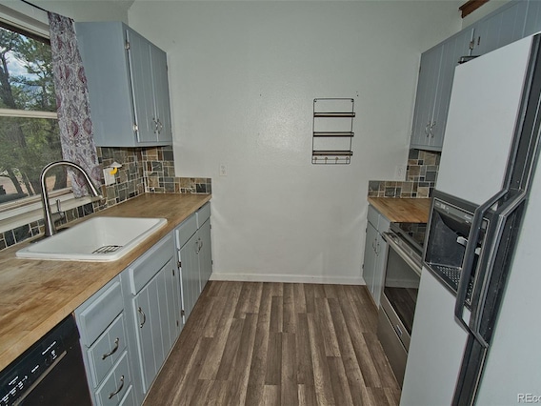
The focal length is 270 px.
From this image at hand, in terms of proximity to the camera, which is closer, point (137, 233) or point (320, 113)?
point (137, 233)

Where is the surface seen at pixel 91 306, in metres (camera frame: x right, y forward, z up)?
(-0.70, 1.08, -0.40)

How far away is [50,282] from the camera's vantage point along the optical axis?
1.08 m

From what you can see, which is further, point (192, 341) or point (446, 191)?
point (192, 341)

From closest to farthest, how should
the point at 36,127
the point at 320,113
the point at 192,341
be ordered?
the point at 36,127
the point at 192,341
the point at 320,113

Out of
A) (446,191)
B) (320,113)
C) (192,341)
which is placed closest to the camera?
(446,191)

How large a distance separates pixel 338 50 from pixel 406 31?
1.93ft

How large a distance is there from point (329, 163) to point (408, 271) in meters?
1.31

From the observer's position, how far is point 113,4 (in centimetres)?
224

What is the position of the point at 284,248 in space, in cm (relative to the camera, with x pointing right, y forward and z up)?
(15, 285, -47)

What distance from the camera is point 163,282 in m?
1.75

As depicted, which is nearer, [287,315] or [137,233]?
[137,233]

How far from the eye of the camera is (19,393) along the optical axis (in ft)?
2.56

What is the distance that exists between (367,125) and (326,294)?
1682mm

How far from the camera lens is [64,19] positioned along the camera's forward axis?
1.70 m

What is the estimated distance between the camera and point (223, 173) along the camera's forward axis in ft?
8.94

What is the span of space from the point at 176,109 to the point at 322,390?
257 centimetres

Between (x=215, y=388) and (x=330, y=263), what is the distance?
1603mm

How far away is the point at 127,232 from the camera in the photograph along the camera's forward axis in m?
1.89

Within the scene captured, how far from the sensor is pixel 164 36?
8.09ft

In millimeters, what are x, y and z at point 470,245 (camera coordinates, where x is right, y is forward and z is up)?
(616, 826, -130)

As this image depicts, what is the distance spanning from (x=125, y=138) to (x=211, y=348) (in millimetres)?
1642

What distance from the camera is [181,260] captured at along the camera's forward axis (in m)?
2.05
